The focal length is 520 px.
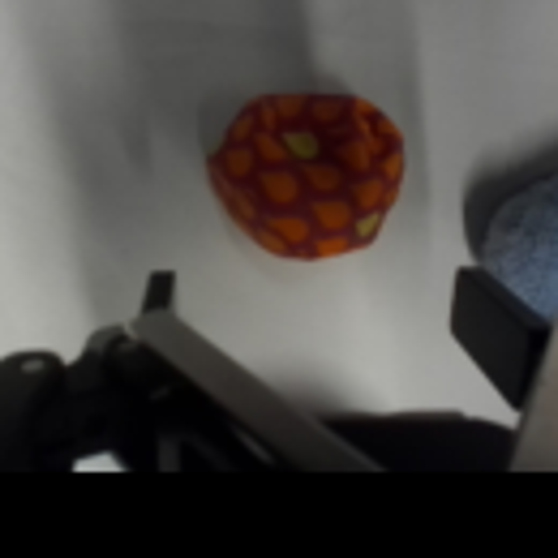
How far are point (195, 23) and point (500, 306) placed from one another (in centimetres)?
15.1

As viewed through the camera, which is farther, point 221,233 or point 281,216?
point 221,233

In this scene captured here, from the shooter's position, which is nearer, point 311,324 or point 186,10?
point 186,10

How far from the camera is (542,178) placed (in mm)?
243

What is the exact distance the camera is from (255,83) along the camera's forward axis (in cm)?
20.7

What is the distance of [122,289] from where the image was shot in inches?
9.01

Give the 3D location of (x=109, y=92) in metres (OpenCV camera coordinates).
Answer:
(-0.069, -0.076, 0.198)

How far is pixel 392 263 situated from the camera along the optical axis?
24.6 cm

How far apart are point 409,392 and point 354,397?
27mm

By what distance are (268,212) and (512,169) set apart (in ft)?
0.416

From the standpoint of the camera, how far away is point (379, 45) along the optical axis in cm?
21.1

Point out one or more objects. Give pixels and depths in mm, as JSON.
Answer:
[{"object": "ball", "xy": [306, 173], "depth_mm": 174}]

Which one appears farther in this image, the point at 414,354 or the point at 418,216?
the point at 414,354

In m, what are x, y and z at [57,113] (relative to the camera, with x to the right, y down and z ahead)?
(-0.090, -0.067, 0.197)

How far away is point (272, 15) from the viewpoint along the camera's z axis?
0.653 ft

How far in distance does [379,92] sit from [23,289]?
0.581 feet

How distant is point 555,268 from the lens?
214 millimetres

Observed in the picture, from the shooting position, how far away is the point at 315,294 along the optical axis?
0.245 meters
